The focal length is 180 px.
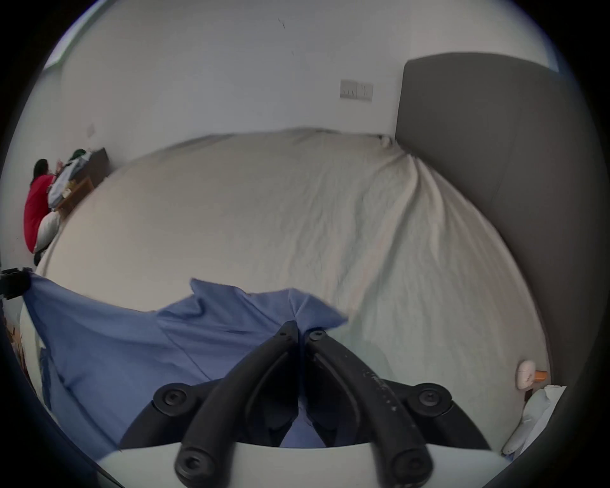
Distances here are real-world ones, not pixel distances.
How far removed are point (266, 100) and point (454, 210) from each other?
3.261 ft

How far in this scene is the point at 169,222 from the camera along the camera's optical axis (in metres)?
0.31

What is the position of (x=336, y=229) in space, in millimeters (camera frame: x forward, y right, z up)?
(300, 53, 26)

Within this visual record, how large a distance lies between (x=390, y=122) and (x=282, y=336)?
3.816 feet

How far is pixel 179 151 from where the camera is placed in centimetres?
73.5

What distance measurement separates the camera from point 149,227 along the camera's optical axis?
0.30 m

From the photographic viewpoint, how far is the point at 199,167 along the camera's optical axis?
521mm

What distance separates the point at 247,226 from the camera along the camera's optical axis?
30.4cm

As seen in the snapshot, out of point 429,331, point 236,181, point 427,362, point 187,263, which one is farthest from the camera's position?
point 236,181

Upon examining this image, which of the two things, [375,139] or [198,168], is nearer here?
[198,168]

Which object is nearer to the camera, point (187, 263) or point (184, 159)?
point (187, 263)

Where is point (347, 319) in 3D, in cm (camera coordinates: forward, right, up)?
(19.4, 4.9, -8.7)

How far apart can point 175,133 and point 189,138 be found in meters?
0.12

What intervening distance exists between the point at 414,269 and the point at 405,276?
2.4cm

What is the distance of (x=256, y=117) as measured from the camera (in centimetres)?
82.3

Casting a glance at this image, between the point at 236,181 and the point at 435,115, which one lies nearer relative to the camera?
the point at 236,181

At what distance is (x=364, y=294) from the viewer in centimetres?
21.6

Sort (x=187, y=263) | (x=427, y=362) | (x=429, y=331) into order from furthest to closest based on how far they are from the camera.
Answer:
(x=187, y=263), (x=429, y=331), (x=427, y=362)

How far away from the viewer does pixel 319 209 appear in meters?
0.34

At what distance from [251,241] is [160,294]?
167 mm

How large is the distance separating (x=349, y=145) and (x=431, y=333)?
729 mm

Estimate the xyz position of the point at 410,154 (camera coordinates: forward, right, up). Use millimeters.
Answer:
(673, 482, 416)

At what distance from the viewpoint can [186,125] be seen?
0.80 metres
